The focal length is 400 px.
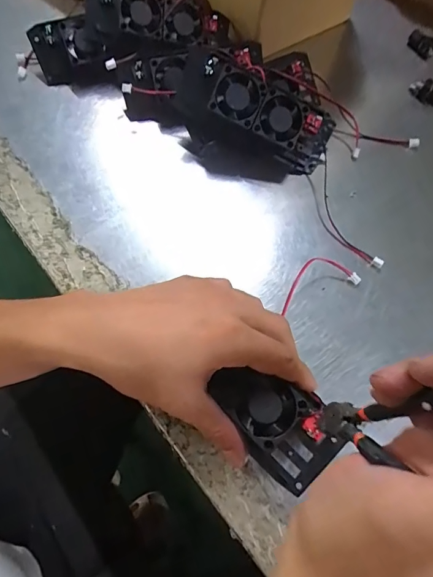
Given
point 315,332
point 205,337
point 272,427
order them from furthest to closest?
point 315,332 > point 272,427 > point 205,337

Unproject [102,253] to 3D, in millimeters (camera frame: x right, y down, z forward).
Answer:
(-93, -29, 320)

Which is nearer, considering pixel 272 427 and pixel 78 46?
pixel 272 427

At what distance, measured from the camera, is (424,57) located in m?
0.44

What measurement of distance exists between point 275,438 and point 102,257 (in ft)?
0.62

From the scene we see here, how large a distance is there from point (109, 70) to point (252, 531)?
1.301 ft

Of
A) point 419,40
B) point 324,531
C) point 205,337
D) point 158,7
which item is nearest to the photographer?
point 324,531

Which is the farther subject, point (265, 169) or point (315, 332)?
point (265, 169)

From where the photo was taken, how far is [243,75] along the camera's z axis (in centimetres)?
32.4

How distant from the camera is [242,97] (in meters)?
0.33

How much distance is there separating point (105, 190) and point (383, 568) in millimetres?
314

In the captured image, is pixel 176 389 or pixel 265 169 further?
pixel 265 169

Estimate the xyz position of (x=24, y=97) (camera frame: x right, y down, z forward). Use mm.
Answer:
(-188, -187, 377)

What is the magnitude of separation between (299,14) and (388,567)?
0.46 m

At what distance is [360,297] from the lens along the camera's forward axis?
0.33 metres

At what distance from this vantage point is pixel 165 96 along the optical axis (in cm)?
36.1

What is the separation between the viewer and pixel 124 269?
31.8 centimetres

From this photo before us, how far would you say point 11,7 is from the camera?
438 millimetres

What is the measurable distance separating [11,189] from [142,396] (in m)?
0.23

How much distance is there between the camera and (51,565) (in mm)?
423

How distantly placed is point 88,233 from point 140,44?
0.622 ft

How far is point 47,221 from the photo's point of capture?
12.89 inches

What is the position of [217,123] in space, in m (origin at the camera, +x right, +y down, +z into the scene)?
(0.000, -0.141, 0.338)
